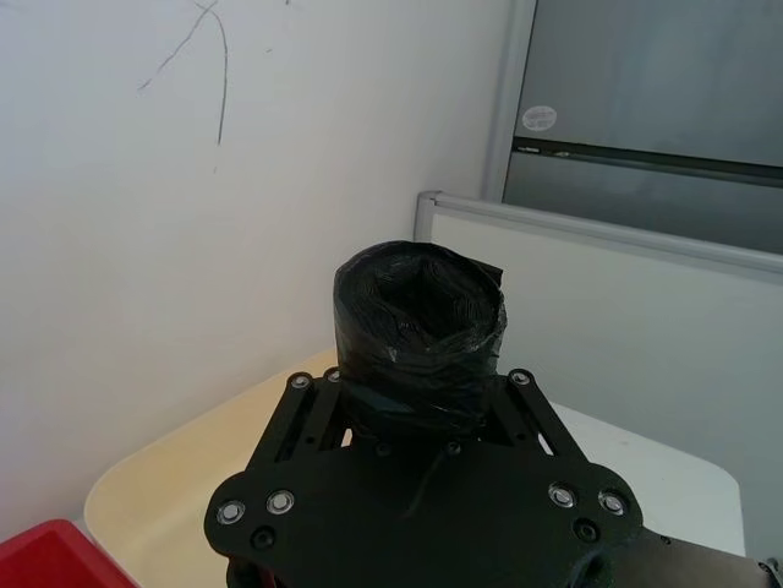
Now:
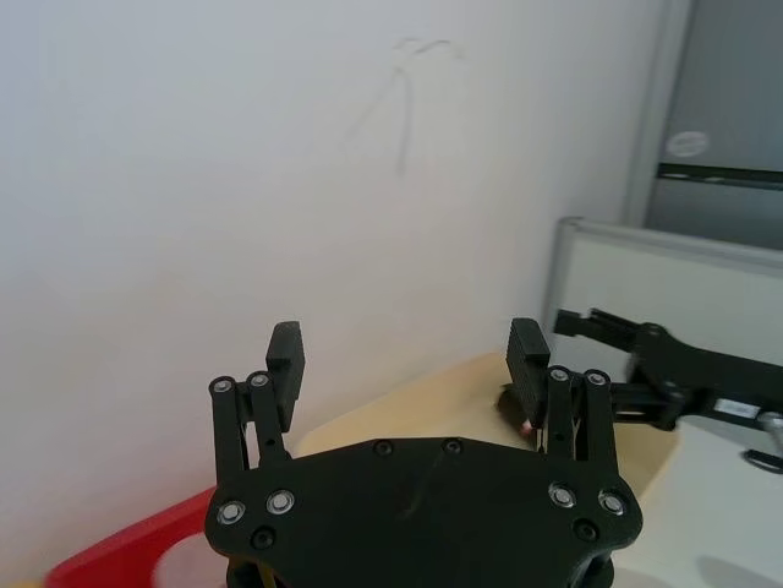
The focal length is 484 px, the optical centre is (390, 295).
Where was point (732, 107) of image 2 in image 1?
[577, 83]
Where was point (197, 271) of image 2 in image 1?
out of view
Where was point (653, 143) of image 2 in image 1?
[509, 117]
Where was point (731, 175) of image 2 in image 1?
[577, 151]
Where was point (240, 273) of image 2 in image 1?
out of view
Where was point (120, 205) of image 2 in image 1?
out of view
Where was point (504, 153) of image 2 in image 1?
[352, 118]
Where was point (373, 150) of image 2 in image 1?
[180, 105]
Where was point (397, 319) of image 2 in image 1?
[232, 309]
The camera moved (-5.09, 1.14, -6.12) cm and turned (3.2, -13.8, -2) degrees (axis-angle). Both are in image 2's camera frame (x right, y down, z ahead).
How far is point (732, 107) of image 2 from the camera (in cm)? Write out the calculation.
Same point in image 1: (577, 83)
Lens distortion: small
Corrected for the turn = (577, 83) rotated by (-3.2, 13.8, 2) degrees = (729, 98)
Parallax in y = 98 - 107 = -9 px, too small to triangulate
Depth by eye ≈ 75.3 cm
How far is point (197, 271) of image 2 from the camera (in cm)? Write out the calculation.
Same point in image 1: out of view, so can't triangulate
Depth by eye ≈ 40.4 cm
